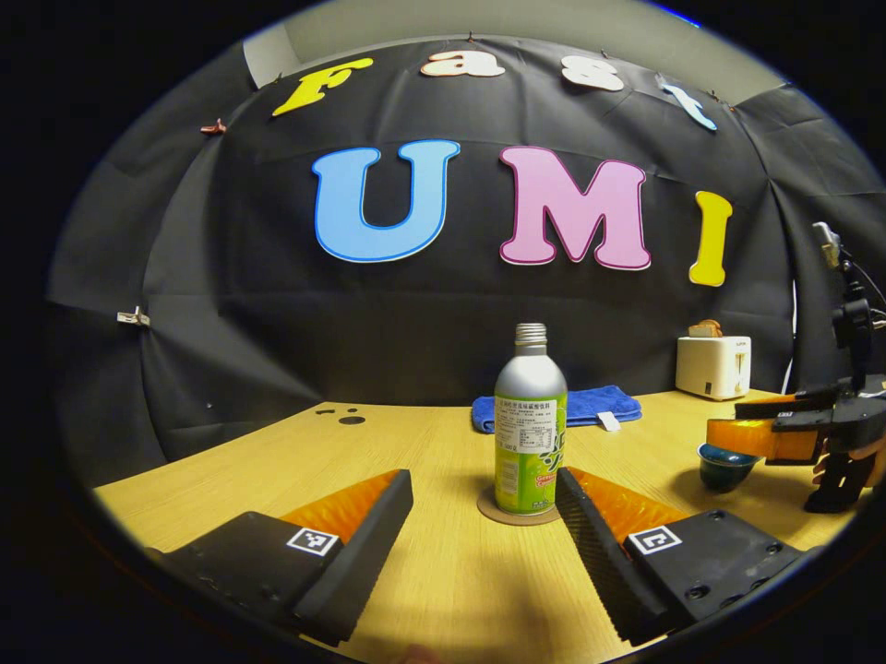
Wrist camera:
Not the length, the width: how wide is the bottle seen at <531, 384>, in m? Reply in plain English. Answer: From the image, the width of the bottle seen at <531, 384> is estimated at 0.058 m.
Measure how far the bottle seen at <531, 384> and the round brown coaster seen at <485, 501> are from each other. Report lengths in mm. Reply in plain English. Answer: The distance of the bottle seen at <531, 384> from the round brown coaster seen at <485, 501> is about 155 mm.
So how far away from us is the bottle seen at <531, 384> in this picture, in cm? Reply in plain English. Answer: The distance from the camera to the bottle seen at <531, 384> is 22.8 cm.
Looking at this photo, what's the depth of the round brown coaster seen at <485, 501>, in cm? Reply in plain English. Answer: The estimated depth of the round brown coaster seen at <485, 501> from the camera is 25.7 cm.
